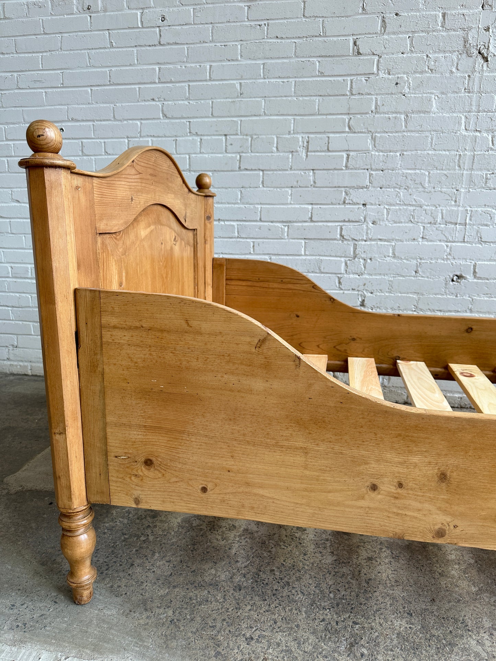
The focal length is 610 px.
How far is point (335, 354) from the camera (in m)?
2.230
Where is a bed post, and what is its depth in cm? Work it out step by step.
Pixel: (59, 345)
Endpoints: (42, 120), (82, 603)
Size in the image = √((82 − 42)² + (603 − 120)²) = 485 px
True size ≈ 107.8 cm
Distance = focal length × true size ÷ size in the image = 610 × 107.8 ÷ 485 = 135.6 cm
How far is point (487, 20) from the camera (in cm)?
246.0
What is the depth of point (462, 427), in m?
1.275
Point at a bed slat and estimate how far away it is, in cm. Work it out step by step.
Pixel: (422, 386)
Endpoints: (401, 360), (441, 410)
Size in the image = √((441 − 401)² + (410 − 360)²) = 64 px
True size ≈ 19.8 cm
Distance = focal length × true size ÷ size in the image = 610 × 19.8 ÷ 64 = 188.7 cm
